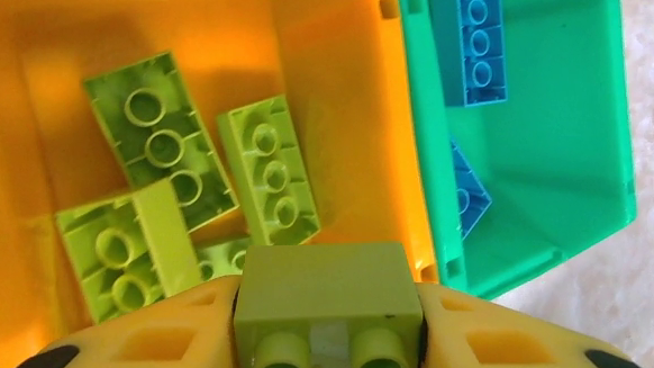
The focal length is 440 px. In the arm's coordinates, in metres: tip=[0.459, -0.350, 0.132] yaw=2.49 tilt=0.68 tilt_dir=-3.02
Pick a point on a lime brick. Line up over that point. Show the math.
Lime brick: at (324, 286)
Going straight down, the gripper lands at: (331, 302)
Offset right in the image ≈ -0.009 m
Offset up in the image ≈ 0.008 m
Image right, in the arm's axes = (cos(yaw), sin(yaw)) = (cos(2.49), sin(2.49)) = (-0.795, 0.606)
Image up, in the arm's axes = (-sin(yaw), cos(yaw)) = (-0.606, -0.795)
Move = offset right * image right + offset up * image up = -0.009 * (-0.795, 0.606) + 0.008 * (-0.606, -0.795) = (0.002, -0.012) m
New position = tip + move = (0.459, -0.350) + (0.002, -0.012) = (0.461, -0.362) m
Length of the move = sqrt(0.002^2 + (-0.012)^2) = 0.012 m
Lined up already (within 0.02 m)? 0.012 < 0.02, so yes
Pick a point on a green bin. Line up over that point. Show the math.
Green bin: at (560, 194)
Going straight down, the gripper lands at: (331, 302)
Offset right in the image ≈ 0.172 m
Offset up in the image ≈ 0.008 m
Image right, in the arm's axes = (cos(yaw), sin(yaw)) = (cos(2.49), sin(2.49)) = (-0.795, 0.606)
Image up, in the arm's axes = (-sin(yaw), cos(yaw)) = (-0.606, -0.795)
Move = offset right * image right + offset up * image up = 0.172 * (-0.795, 0.606) + 0.008 * (-0.606, -0.795) = (-0.142, 0.098) m
New position = tip + move = (0.459, -0.350) + (-0.142, 0.098) = (0.317, -0.252) m
Length of the move = sqrt((-0.142)^2 + 0.098^2) = 0.173 m
Lined up already (within 0.02 m)? 0.173 >= 0.02, so no
